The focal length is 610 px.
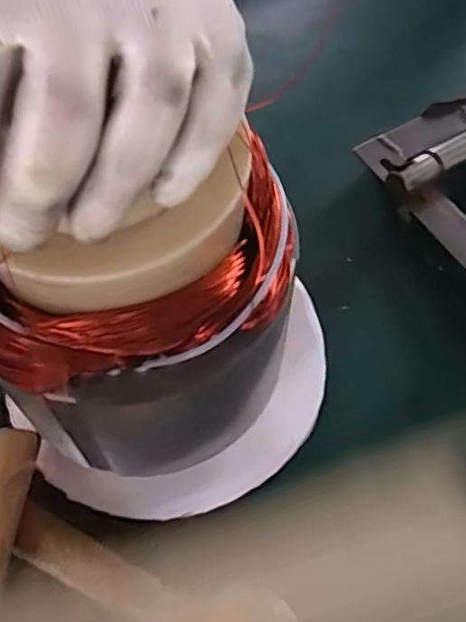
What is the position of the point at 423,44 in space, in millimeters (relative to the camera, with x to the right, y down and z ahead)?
(234, -328, 706)

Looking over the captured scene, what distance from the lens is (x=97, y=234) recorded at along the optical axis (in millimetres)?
176

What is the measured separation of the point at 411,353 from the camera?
42.1cm

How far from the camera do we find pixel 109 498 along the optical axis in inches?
14.14

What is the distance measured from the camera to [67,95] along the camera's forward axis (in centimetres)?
14.3

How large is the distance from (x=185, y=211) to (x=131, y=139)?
5.4cm

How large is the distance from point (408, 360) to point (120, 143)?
31.2cm

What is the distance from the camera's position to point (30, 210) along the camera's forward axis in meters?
0.163

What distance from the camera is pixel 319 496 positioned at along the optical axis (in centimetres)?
29.2

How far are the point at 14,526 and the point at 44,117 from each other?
0.821 ft

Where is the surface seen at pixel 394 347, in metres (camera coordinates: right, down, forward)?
(0.113, 0.023, 0.425)

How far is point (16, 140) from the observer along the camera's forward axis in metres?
0.151

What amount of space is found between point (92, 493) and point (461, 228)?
0.974ft

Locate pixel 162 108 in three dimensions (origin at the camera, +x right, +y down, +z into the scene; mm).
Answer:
(-18, -54, 154)

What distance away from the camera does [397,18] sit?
28.38 inches

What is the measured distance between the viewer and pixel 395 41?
728 millimetres
